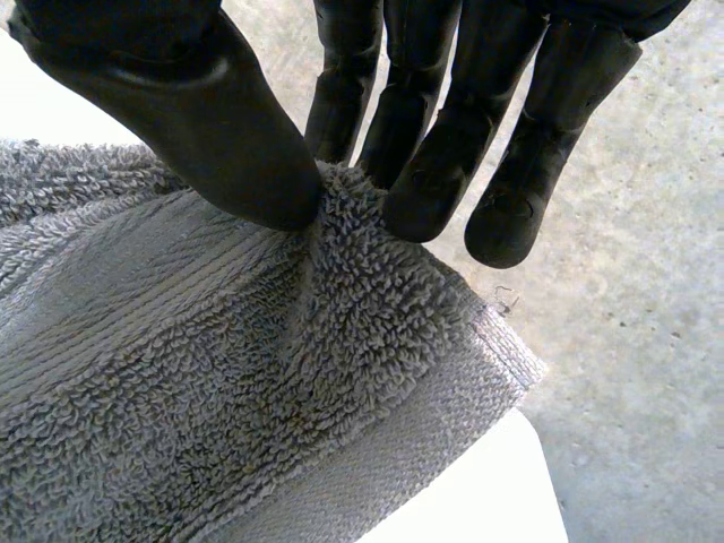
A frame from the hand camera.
Please tell me the depth of pixel (x=295, y=88) as seen from the camera. Measure in m. Just the number.
Answer:
0.682
Kindly provide the distance between pixel (x=574, y=328) and pixel (x=309, y=48). Measure in m. Just the number.
Answer:
0.583
How far does the camera sit from pixel (x=666, y=83), in m? Just the number.
Answer:
0.578
Pixel (x=565, y=178) is how far from the camera, in m? Just the number.
Answer:
0.630
